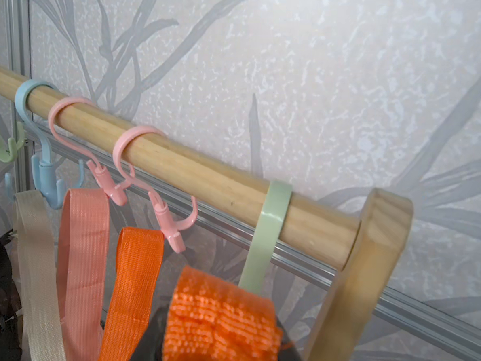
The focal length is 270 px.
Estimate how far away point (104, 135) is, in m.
0.220
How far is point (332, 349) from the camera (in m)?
0.142
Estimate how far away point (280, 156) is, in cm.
43.2
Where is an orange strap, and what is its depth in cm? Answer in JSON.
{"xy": [222, 332], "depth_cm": 6.7}
